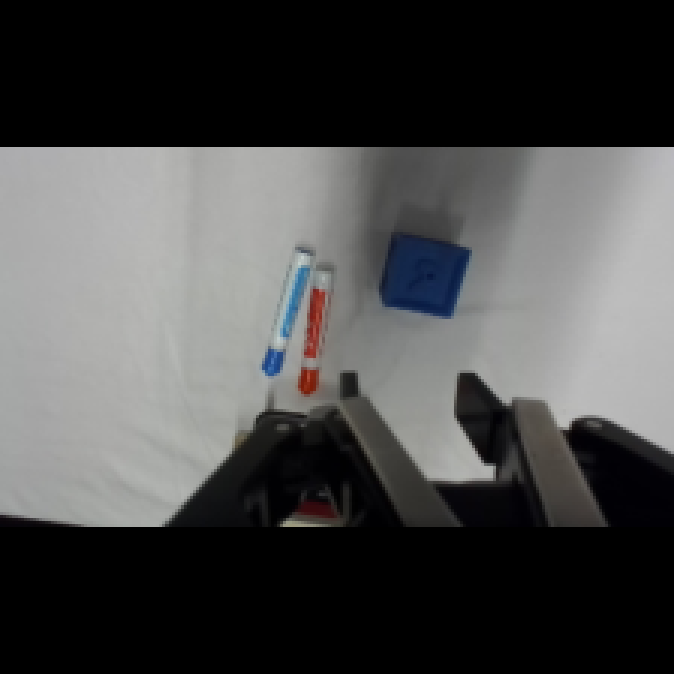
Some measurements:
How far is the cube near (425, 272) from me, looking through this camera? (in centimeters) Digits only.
26.8
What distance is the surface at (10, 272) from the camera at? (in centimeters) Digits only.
33.9
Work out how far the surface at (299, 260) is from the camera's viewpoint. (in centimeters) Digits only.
30.9
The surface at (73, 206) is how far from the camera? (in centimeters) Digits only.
31.8
